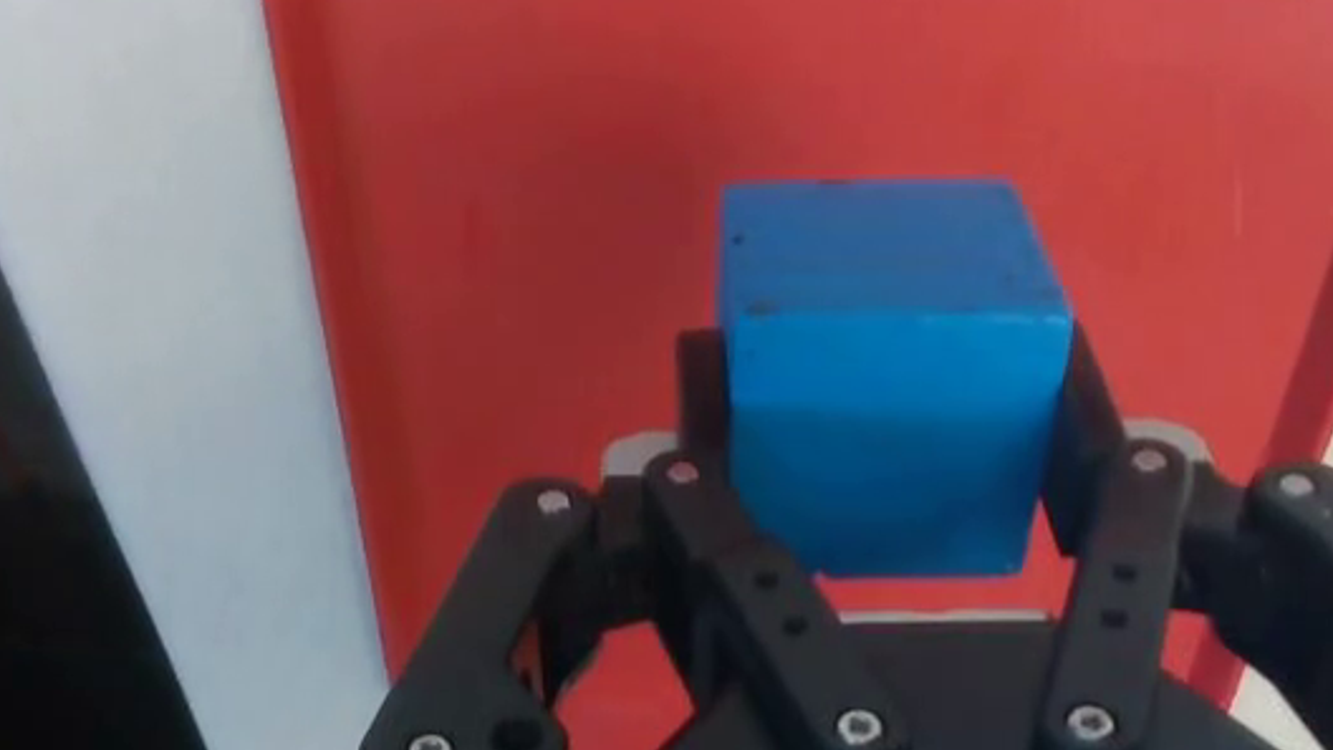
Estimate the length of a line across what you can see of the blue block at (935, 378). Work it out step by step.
True size ~ 4.2 cm
Edge pixels: (728, 378), (1064, 378)
Size in pixels = 1064 - 728 = 336 px
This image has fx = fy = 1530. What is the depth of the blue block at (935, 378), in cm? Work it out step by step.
Distance from the camera = focal length * true size / size in pixels = 1530 * 4.2 / 336 = 19.1 cm
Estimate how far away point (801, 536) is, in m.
0.213
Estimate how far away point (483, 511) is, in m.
0.453
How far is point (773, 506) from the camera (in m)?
0.209
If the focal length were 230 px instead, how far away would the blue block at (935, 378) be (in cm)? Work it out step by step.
Distance from the camera = focal length * true size / size in pixels = 230 * 4.2 / 336 = 2.9 cm
